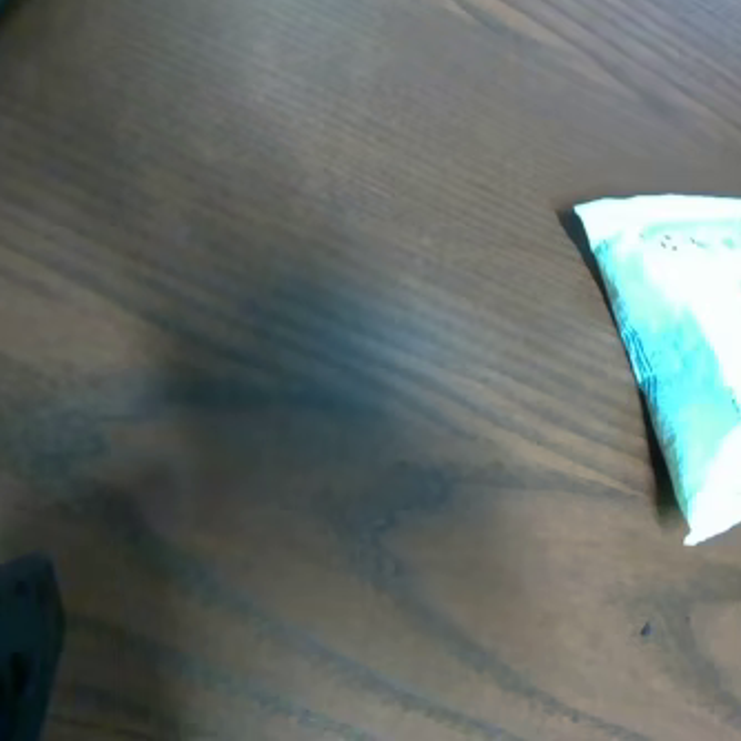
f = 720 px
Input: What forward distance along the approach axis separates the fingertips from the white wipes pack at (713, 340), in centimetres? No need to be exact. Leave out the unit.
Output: 14
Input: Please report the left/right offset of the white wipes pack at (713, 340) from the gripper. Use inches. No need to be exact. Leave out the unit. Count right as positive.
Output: 4
